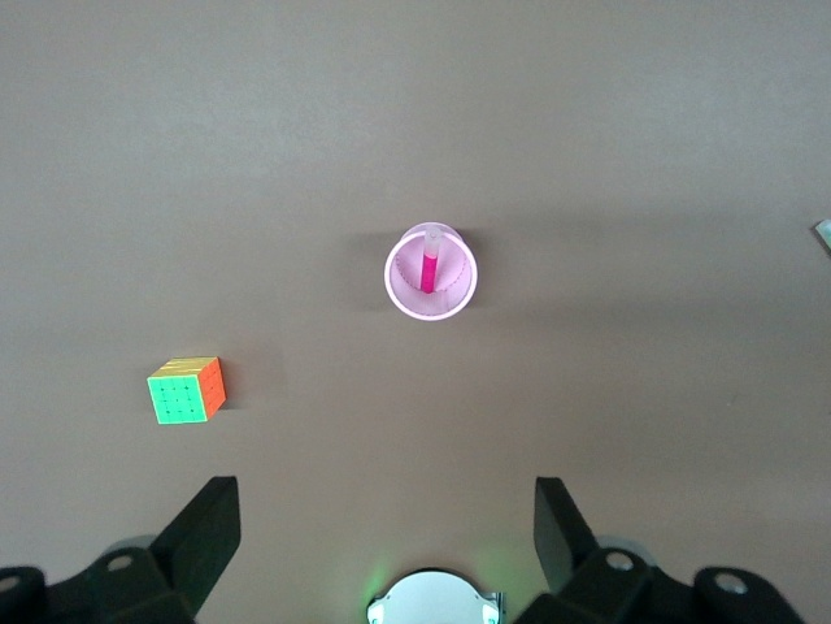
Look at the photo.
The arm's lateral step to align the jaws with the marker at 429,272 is 20 millimeters right.
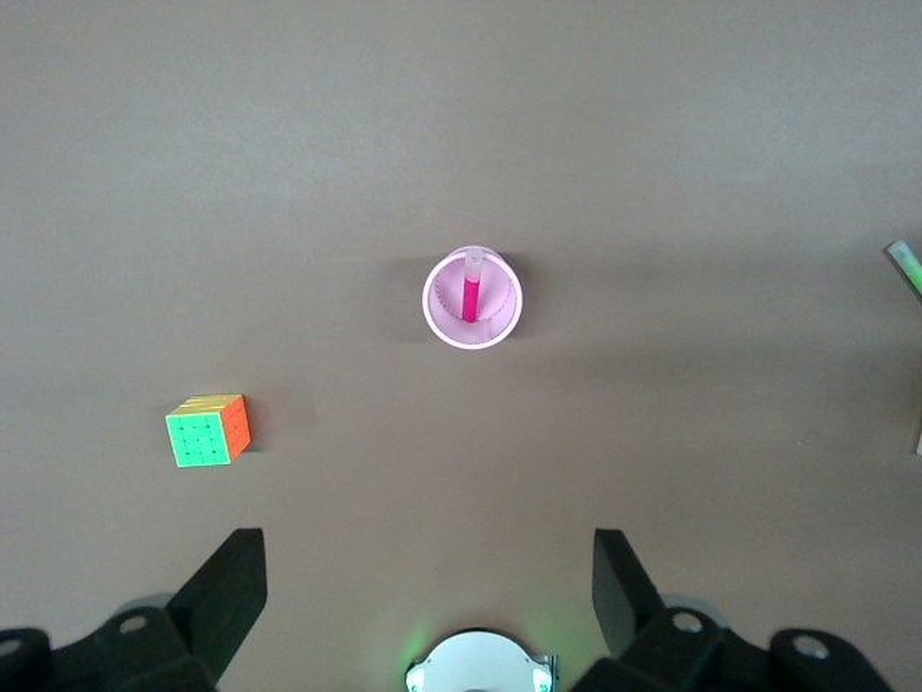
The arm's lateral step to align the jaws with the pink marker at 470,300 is 15 millimeters right.
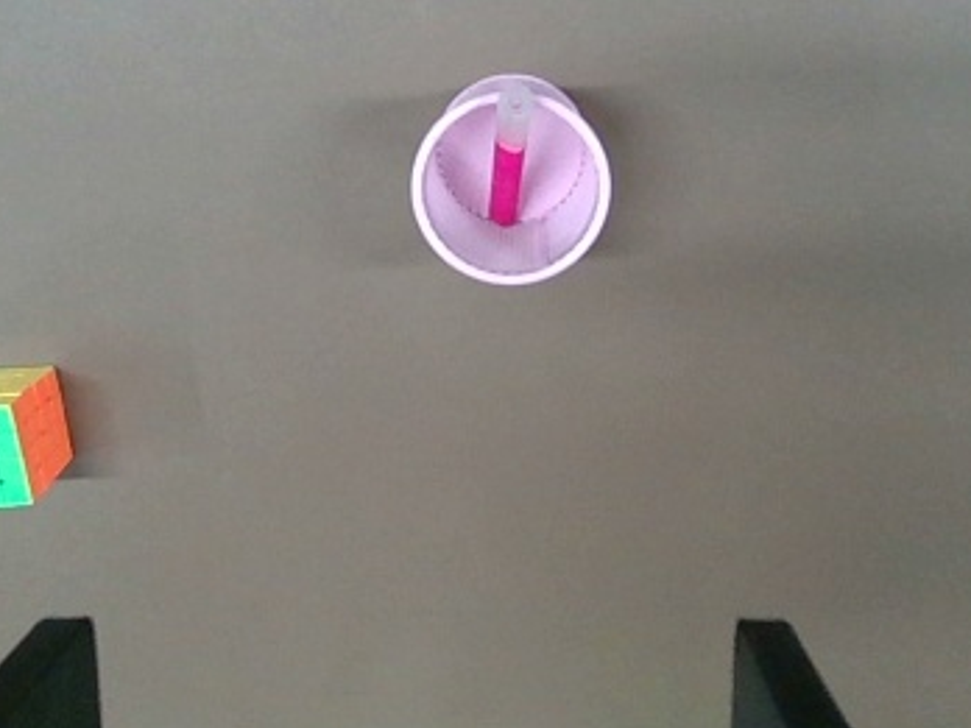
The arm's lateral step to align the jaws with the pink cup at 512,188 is 23 millimeters right.
